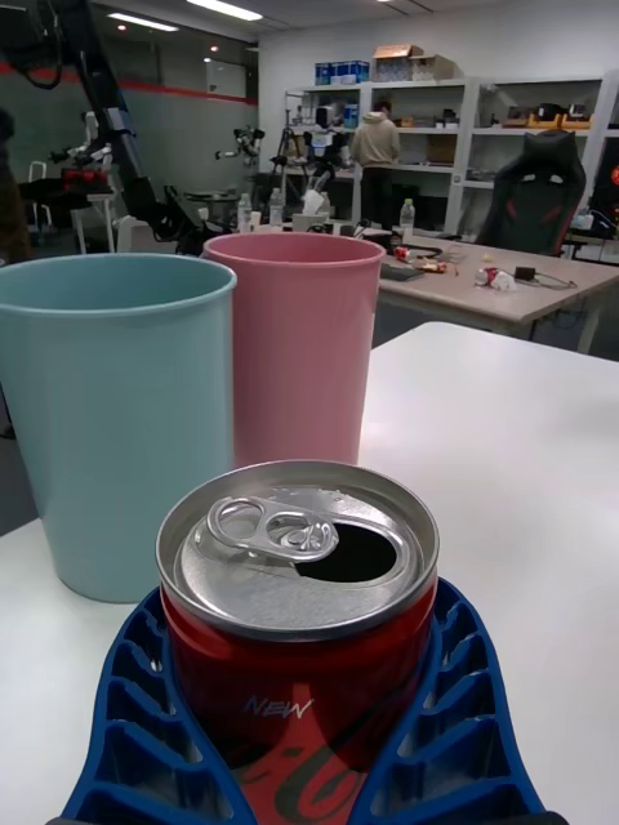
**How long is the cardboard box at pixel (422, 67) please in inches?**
~21.2 in

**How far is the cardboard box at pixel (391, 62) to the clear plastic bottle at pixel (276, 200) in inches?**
~194.8 in

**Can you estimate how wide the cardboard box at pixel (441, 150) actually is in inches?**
~14.3 in

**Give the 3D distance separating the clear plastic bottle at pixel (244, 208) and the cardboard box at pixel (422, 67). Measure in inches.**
~206.8 in

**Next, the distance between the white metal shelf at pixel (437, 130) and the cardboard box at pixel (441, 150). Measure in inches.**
~10.7 in

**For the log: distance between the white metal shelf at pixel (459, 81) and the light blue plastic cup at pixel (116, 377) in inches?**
~284.0 in

